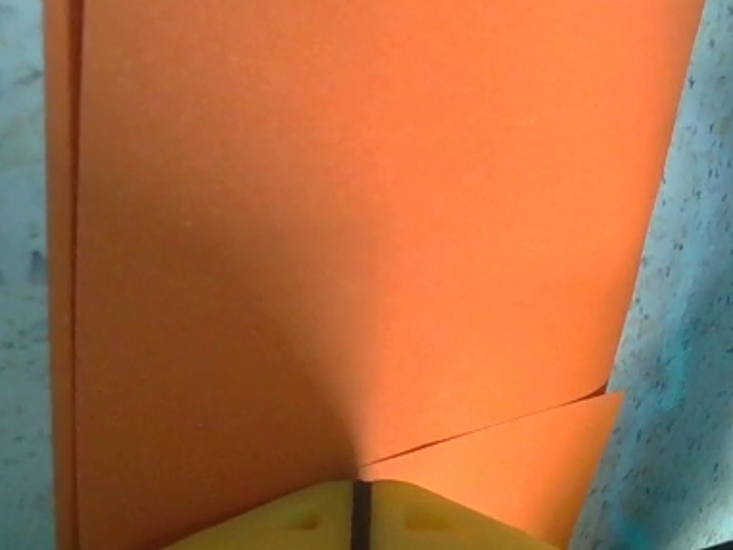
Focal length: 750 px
- I'd like the distance from the camera to point column 227, row 508. Report lengths in cm. Roughly is fine.
- 8 centimeters
- distance camera point column 300, row 66
Report lengths in cm. Roughly is fine.
- 7 centimeters
- Point column 674, row 504 and point column 332, row 368: distance? Report lengths in cm. Roughly is fine.
- 13 centimeters
- I need to know which is nearer the camera, point column 290, row 466 or point column 674, row 504.
- point column 290, row 466
- Could you estimate how far point column 611, row 146 is from the camera? Report lengths in cm. Roughly is fine.
- 11 centimeters
